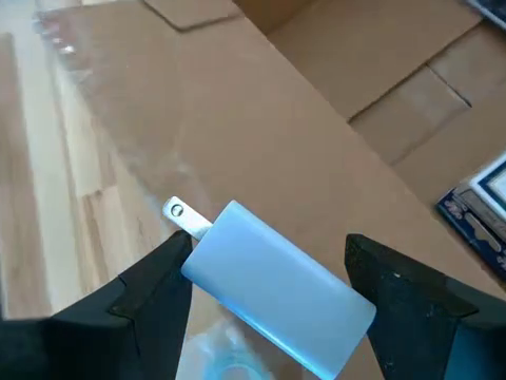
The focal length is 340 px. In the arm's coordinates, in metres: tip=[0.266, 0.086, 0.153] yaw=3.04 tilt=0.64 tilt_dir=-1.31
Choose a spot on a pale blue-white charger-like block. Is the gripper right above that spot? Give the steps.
Pale blue-white charger-like block: at (278, 276)
Where the gripper would land: (276, 249)
Offset right in the picture ≈ 0.004 m
Offset up in the picture ≈ -0.008 m
Picture right, in the arm's axes = (cos(yaw), sin(yaw)) = (cos(3.04), sin(3.04)) = (-0.995, 0.101)
Picture up, in the arm's axes = (-sin(yaw), cos(yaw)) = (-0.101, -0.995)
Move = offset right × picture right + offset up × picture up = 0.004 × (-0.995, 0.101) + (-0.008) × (-0.101, -0.995) = (-0.003, 0.008) m
Goal = tip + move = (0.266, 0.086) + (-0.003, 0.008) = (0.263, 0.094) m
Distance to move = √((-0.003)² + 0.008²) = 0.009 m
Lined up (within 0.02 m)? 0.009 < 0.02, so yes
